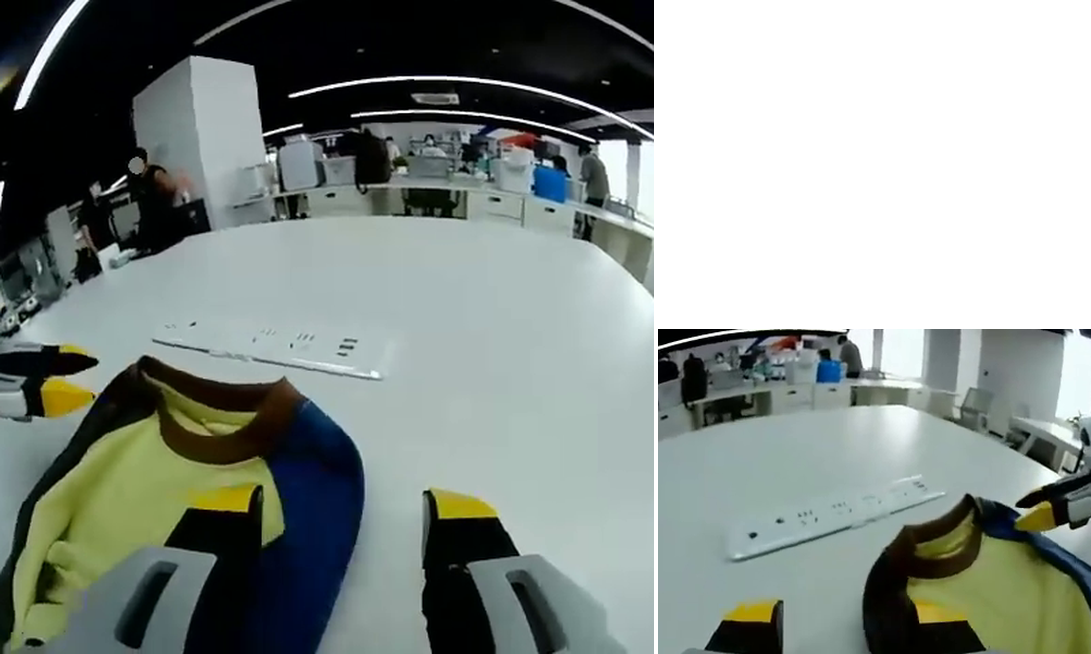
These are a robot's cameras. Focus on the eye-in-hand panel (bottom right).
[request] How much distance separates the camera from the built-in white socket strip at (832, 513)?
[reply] 258 millimeters
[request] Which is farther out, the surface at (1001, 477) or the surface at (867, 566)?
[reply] the surface at (1001, 477)
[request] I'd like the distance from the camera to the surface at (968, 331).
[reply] 3250 millimeters
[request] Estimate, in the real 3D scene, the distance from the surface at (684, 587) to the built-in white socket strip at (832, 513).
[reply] 177 millimeters
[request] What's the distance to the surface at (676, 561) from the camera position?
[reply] 156 millimeters
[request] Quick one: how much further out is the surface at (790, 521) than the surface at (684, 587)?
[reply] 100 millimeters
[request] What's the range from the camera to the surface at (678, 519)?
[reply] 208 millimeters
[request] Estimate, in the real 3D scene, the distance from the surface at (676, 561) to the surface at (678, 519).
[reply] 80 millimeters
